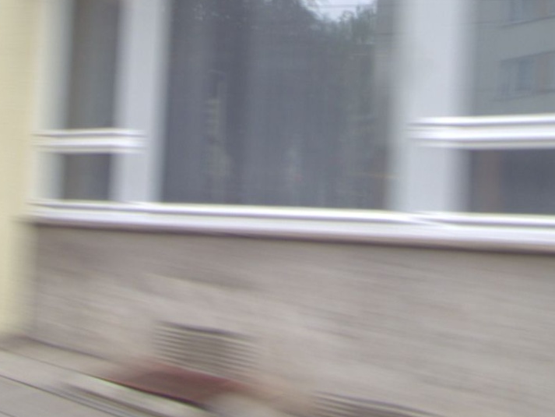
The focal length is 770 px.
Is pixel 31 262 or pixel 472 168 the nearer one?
pixel 472 168

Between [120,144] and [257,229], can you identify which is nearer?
[257,229]

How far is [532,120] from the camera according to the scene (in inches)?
201

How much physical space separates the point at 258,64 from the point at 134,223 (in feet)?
5.16

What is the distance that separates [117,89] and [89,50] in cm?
52

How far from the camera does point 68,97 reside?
6.91m

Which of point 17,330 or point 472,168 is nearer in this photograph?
point 472,168

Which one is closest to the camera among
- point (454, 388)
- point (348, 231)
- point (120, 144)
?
point (454, 388)

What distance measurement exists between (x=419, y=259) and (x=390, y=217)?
2.34 ft

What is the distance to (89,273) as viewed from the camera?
20.1 ft

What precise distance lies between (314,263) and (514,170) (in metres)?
1.42

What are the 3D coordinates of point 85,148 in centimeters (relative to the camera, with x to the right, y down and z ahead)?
(-164, -49, 642)

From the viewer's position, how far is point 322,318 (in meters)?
5.19

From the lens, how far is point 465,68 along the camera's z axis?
17.4 feet

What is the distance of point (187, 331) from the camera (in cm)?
568

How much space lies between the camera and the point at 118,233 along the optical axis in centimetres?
620

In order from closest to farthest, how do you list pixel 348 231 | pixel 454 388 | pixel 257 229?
pixel 454 388 < pixel 348 231 < pixel 257 229

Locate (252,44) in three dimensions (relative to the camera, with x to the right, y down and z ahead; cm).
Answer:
(-21, -125, 610)

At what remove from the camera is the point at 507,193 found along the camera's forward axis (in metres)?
5.14

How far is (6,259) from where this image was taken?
638 cm

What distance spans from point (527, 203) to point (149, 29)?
10.4 feet

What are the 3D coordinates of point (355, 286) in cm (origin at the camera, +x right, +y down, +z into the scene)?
(50, 50, 509)

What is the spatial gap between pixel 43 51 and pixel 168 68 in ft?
3.80
